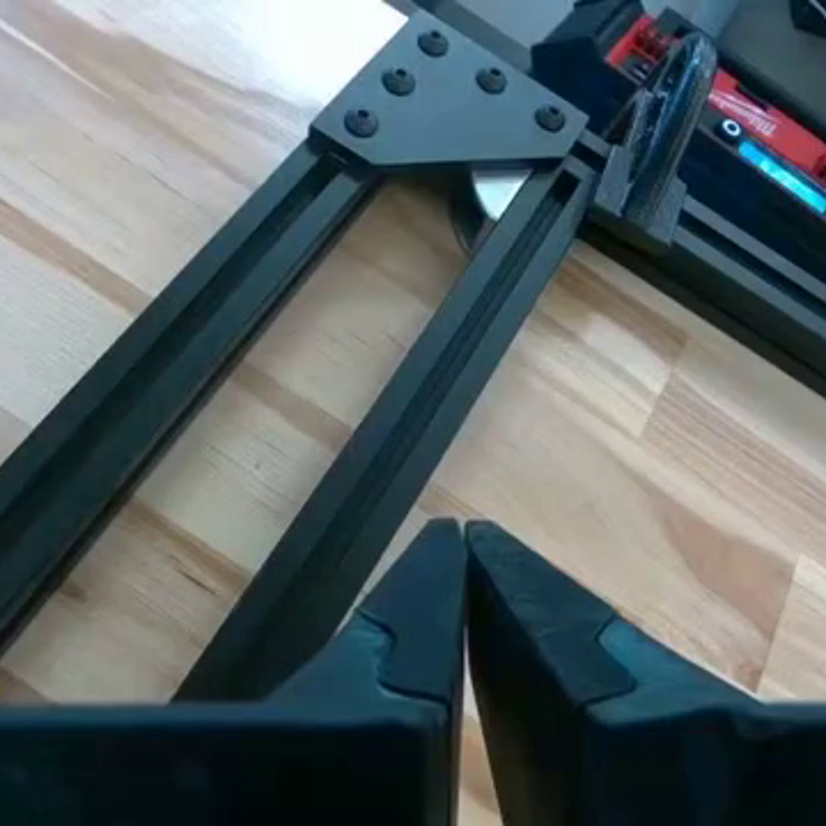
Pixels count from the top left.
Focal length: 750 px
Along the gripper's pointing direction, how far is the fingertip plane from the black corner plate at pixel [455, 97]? Estimated 12.9 cm.
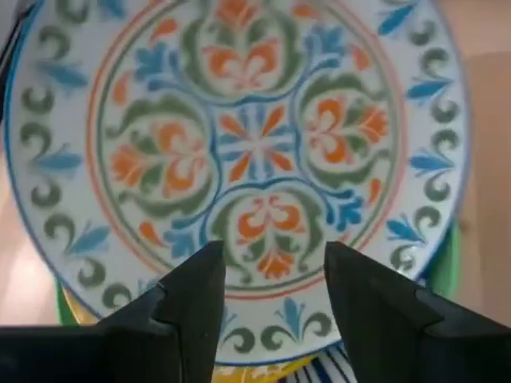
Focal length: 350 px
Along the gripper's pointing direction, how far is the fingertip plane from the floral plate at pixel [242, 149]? Estimated 6.7 cm.
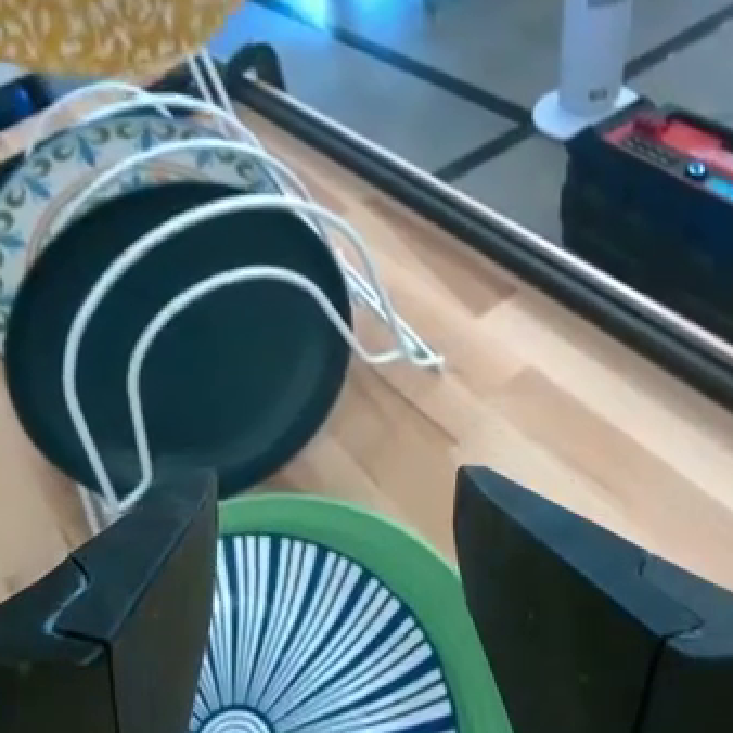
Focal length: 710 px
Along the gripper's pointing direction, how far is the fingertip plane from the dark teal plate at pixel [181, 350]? Estimated 26.8 cm.
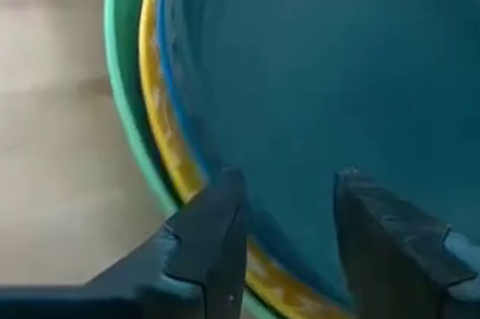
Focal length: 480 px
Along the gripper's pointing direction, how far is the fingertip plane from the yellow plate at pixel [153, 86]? Estimated 4.0 cm.
